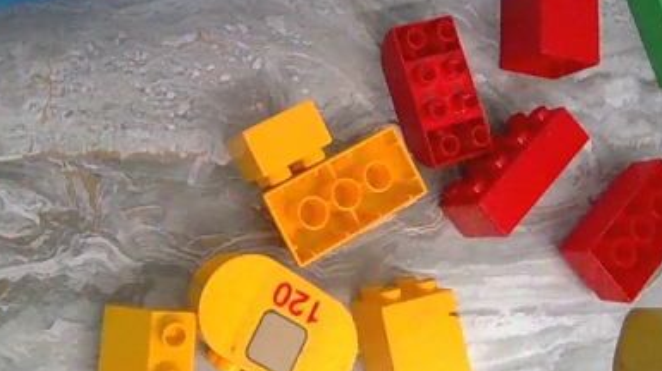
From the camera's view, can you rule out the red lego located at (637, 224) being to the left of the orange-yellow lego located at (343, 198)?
Yes.

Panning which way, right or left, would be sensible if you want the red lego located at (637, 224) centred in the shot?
Right.

